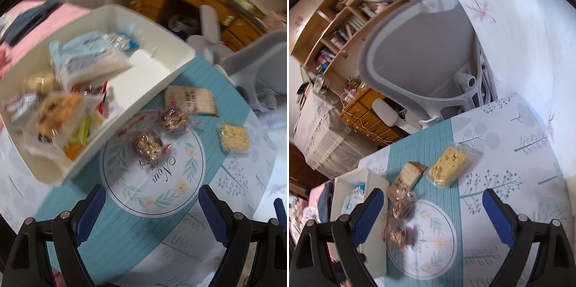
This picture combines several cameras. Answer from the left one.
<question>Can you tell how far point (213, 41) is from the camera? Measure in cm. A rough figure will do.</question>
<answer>33</answer>
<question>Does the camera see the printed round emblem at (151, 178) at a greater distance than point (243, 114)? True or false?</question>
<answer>False.</answer>
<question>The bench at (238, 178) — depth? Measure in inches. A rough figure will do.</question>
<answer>11</answer>
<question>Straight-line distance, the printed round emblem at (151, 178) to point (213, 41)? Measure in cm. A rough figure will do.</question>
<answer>46</answer>
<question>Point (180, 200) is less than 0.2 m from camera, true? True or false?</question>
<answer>False.</answer>
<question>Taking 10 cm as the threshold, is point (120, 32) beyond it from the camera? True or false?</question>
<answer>True.</answer>
